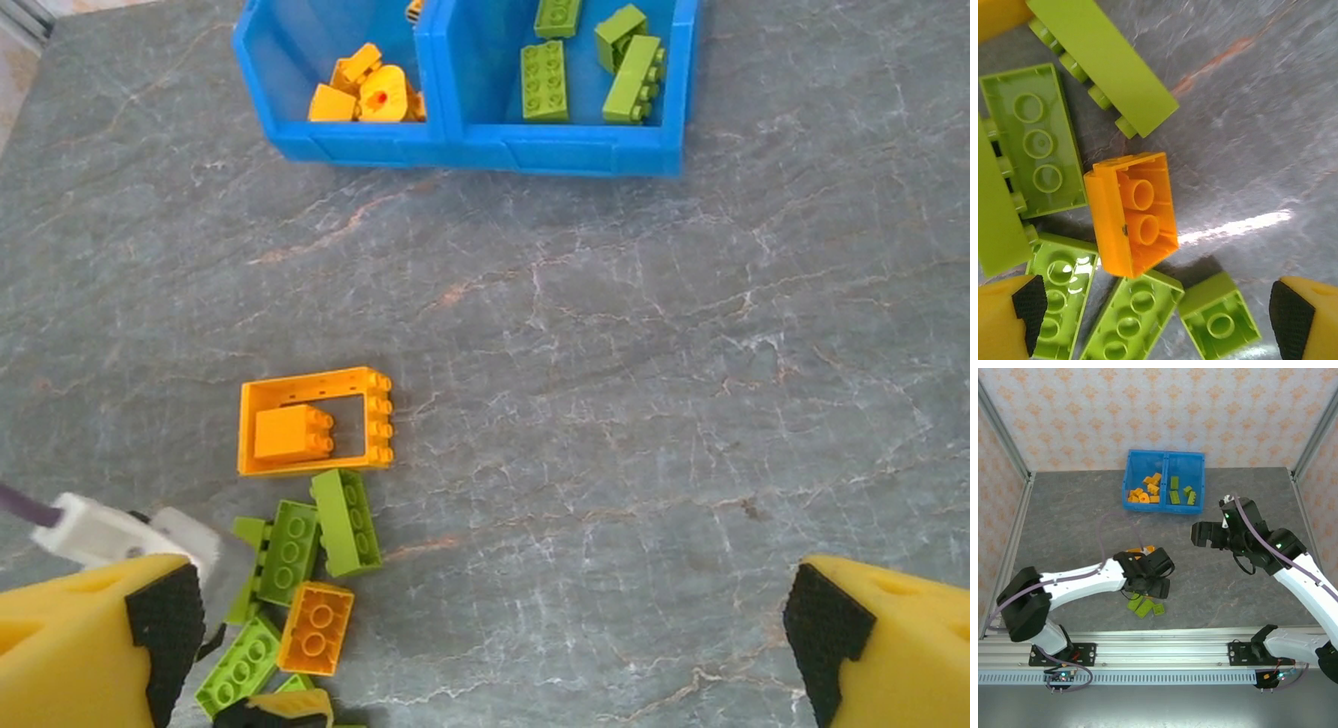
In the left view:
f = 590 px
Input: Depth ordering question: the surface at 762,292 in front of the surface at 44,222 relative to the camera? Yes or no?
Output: yes
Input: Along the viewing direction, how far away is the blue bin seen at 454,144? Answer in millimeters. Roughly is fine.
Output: About 398 mm from the camera.
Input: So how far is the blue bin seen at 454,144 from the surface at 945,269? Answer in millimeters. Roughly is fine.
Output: 310 mm or so.
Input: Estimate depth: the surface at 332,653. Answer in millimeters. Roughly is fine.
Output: 356 mm, roughly.
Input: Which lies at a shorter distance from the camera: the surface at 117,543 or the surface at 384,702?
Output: The surface at 117,543, by the look of it.
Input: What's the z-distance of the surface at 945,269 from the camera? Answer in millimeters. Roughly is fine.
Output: It's 341 mm away.
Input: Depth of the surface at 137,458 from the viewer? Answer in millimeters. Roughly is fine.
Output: It's about 459 mm away.
